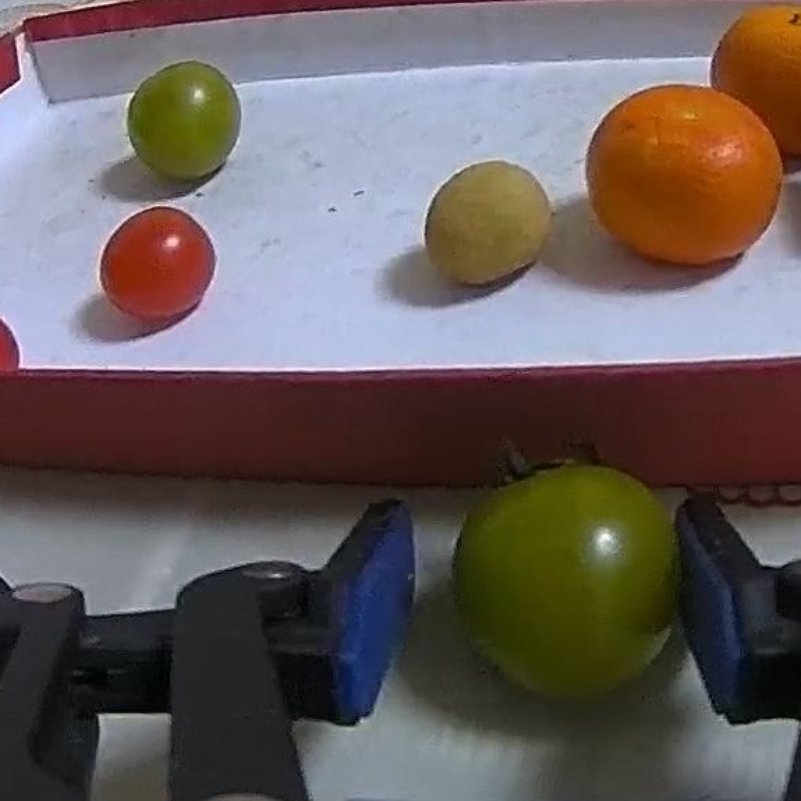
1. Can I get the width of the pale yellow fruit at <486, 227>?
29 mm
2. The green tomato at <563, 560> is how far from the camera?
124 mm
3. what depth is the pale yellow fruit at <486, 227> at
224 mm
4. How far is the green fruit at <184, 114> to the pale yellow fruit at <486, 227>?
110 mm
